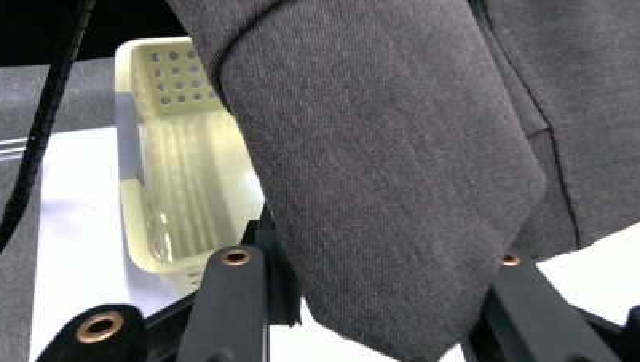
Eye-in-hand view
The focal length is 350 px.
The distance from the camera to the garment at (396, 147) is 65 mm.
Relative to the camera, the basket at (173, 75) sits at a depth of 315 mm.
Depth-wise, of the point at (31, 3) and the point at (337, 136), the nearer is the point at (337, 136).
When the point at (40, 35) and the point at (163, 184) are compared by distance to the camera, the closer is the point at (163, 184).
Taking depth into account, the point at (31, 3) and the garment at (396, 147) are 1420 mm apart.
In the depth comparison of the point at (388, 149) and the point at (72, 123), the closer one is the point at (388, 149).
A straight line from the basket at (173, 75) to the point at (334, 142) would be 299 mm long.
